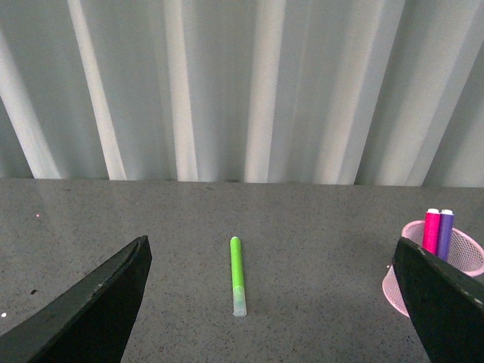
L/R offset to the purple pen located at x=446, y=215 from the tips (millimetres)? right 237 mm
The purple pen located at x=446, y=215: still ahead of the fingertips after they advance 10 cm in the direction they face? yep
